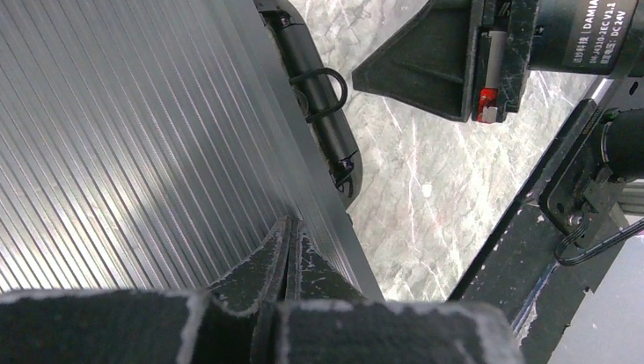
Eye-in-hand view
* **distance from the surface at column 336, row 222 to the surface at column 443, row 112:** 97 millimetres
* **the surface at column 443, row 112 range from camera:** 213 millimetres
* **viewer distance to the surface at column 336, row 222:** 162 millimetres
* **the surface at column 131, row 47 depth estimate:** 130 millimetres
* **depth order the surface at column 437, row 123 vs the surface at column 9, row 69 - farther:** The surface at column 437, row 123
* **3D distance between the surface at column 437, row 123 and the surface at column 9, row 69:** 262 millimetres
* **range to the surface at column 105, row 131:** 126 millimetres
